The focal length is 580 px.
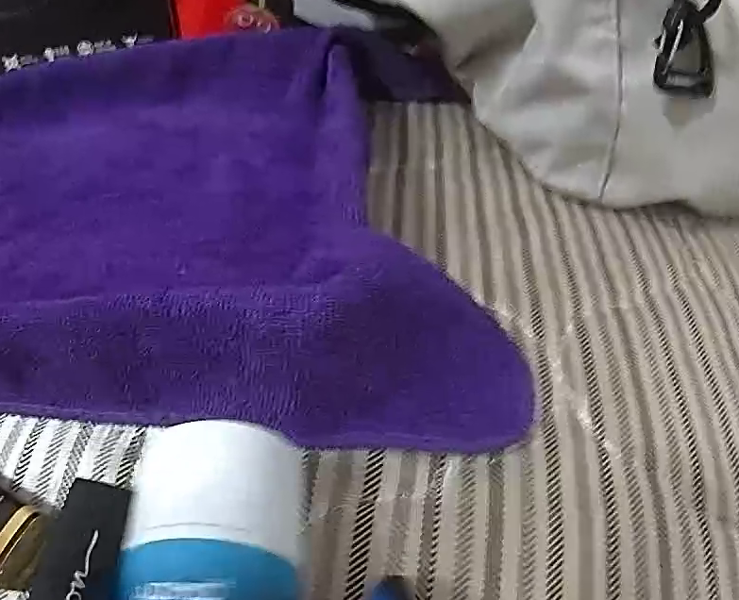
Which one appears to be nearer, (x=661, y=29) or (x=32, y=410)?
(x=32, y=410)

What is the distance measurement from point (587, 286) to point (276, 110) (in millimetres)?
160

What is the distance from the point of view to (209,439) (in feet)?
0.357

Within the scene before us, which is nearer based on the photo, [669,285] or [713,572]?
[713,572]

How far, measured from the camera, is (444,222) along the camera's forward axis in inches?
8.70

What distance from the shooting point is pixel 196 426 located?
11.1cm

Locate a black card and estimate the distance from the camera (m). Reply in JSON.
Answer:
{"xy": [76, 580], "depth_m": 0.093}

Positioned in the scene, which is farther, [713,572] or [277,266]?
[277,266]

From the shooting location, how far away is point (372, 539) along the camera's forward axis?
0.419 ft

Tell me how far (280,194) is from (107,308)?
0.105 m

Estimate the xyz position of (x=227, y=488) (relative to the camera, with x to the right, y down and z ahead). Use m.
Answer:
(-0.026, 0.035, 0.102)

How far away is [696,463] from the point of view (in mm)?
149

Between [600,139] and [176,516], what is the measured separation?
20.2cm

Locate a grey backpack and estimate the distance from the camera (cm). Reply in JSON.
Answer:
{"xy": [662, 33], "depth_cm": 17.8}

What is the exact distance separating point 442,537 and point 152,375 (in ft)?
0.266

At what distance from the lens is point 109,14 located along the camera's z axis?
32.9 cm

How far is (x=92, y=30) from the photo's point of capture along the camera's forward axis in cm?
33.7

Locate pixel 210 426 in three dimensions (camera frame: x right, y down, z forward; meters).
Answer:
(-0.032, 0.025, 0.111)

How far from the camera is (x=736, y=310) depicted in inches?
7.95
